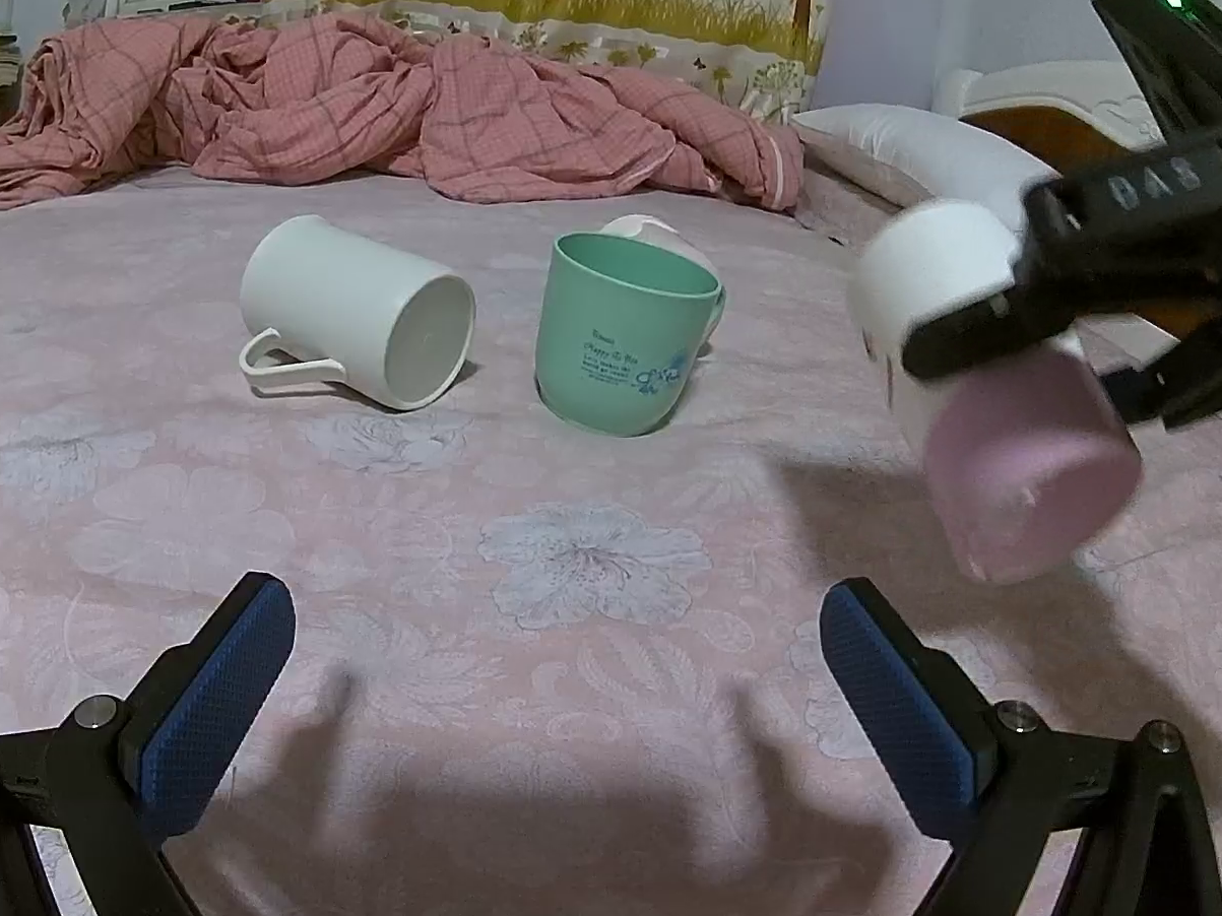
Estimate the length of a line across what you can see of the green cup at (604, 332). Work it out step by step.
True size ~ 8.1 cm
Edge pixels: (540, 318), (696, 352)
Size in the image = sqrt((696 - 540)**2 + (352 - 318)**2) = 160 px
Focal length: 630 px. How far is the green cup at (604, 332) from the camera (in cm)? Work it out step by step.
Distance = focal length * true size / size in the image = 630 * 8.1 / 160 = 31.9 cm
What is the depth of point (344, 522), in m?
0.22
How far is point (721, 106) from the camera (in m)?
1.08
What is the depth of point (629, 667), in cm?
17.3
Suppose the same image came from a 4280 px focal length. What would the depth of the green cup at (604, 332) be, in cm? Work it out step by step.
Distance = focal length * true size / size in the image = 4280 * 8.1 / 160 = 216.7 cm
